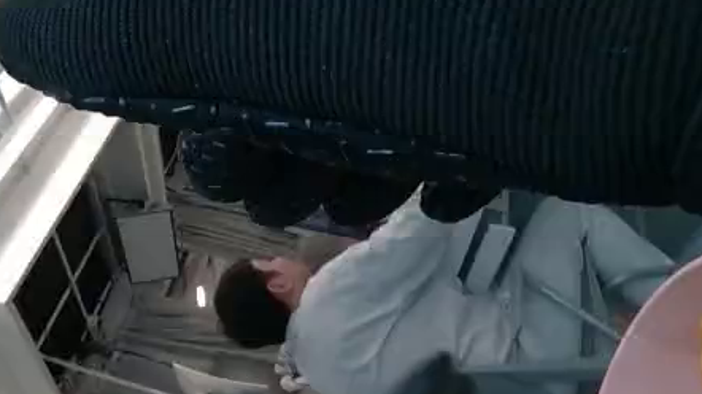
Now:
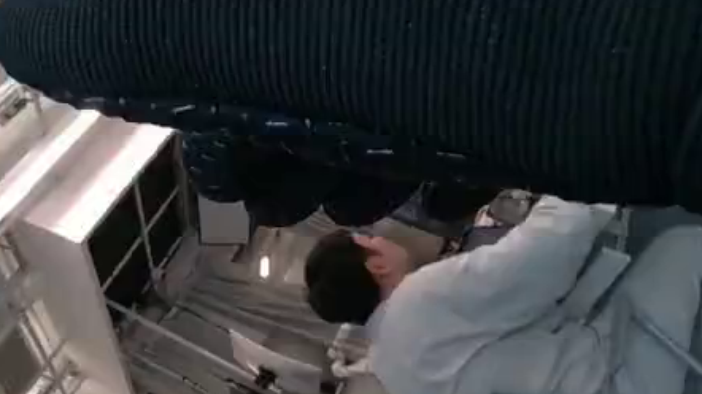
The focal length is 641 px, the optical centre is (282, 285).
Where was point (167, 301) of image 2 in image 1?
[107, 346]
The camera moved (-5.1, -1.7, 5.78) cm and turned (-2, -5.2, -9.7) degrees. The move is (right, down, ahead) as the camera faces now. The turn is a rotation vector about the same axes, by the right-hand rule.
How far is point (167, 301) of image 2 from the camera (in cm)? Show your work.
Match in image 1: (107, 346)
Lens distortion: small
Without the rotation = (107, 346) rotated by (2, 5.2, 9.7) degrees = (163, 298)
Parallax in x = 163 - 167 = -4 px, too small to triangulate
Estimated depth ≈ 518.3 cm
